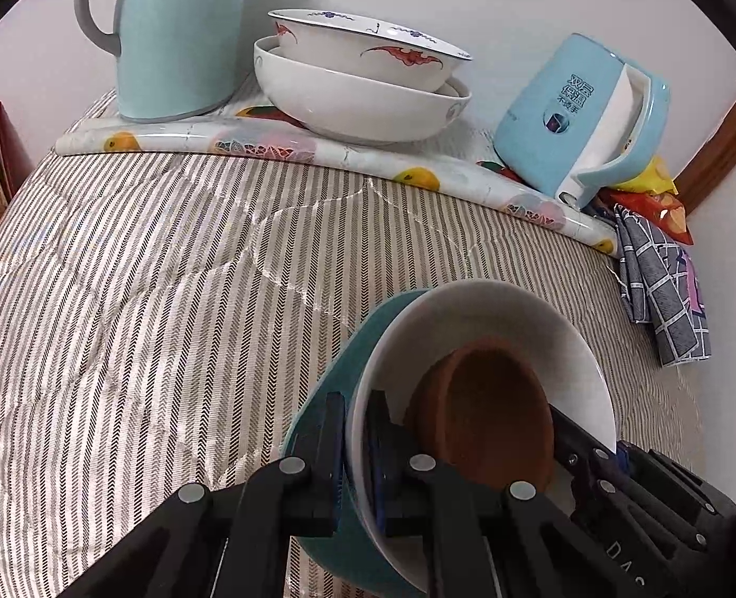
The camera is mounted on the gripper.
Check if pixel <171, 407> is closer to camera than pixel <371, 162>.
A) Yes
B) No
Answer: A)
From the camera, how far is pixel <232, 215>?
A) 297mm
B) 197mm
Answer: B)
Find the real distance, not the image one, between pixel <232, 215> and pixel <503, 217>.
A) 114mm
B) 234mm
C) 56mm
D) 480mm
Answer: B)
